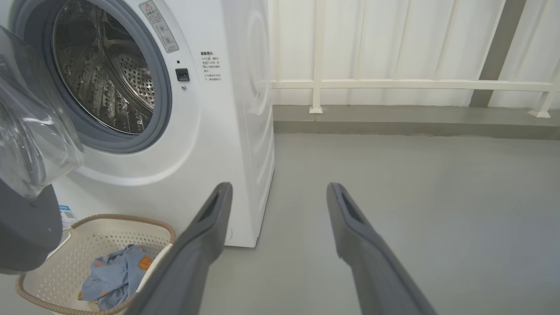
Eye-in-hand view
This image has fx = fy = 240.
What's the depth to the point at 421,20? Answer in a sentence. The point at 421,20 sits about 106.2 centimeters away.
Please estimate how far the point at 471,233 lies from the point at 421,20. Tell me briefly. approx 91.8 centimeters
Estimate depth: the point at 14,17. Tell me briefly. 36.7 centimeters from the camera.
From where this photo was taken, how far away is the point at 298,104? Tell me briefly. 133.9 centimeters or so.
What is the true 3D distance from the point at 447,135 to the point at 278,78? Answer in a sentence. The distance is about 87.3 centimeters.
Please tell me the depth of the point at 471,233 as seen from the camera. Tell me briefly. 65.9 centimeters from the camera.
